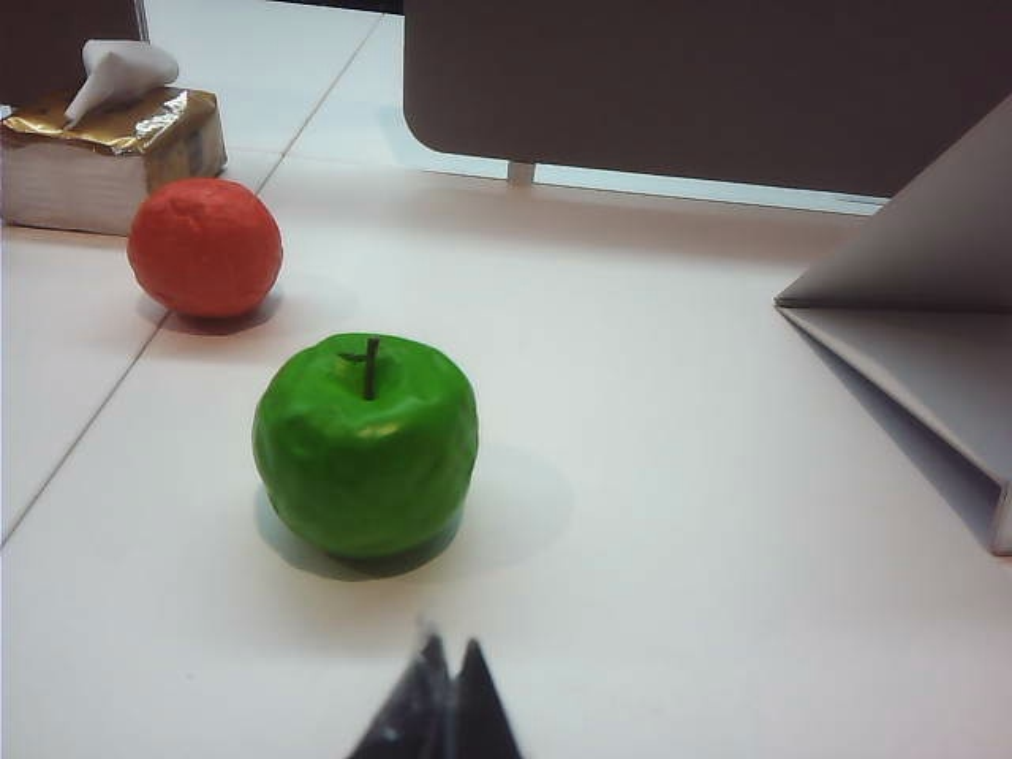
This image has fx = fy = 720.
Input: How wide does the hand have to open to take the green apple located at (367, 446)?
Output: 7.9 cm.
Input: Depth reading at the gold tissue box located at (103, 149)?
Output: 43.0 cm.
Input: The white tissue located at (122, 67) or the green apple located at (367, 446), farther from camera?
Output: The white tissue.
